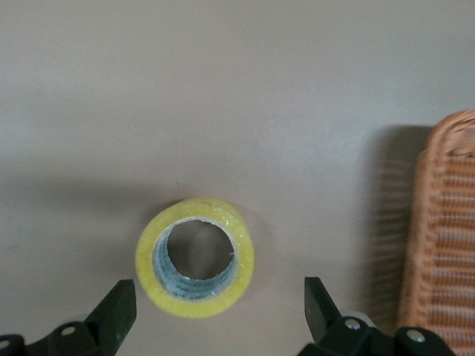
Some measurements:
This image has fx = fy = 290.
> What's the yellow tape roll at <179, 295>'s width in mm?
104mm
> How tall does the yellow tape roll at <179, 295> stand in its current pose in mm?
40mm
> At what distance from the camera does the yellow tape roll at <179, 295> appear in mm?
262mm
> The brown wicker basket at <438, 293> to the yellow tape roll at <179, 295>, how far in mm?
264mm
